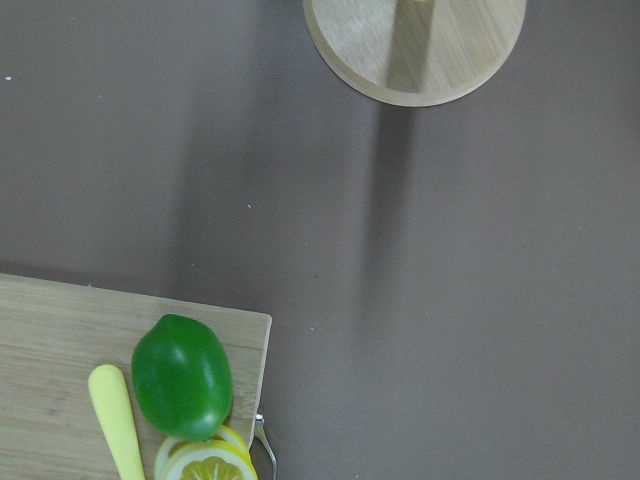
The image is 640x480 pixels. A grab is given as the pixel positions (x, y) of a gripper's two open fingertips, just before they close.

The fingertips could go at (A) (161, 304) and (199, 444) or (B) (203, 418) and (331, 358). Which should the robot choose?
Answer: A

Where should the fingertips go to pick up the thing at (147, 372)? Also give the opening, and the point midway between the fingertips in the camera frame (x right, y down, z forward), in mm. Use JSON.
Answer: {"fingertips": [[132, 393], [245, 349]], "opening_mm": 71, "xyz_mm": [-79, 80, 277]}

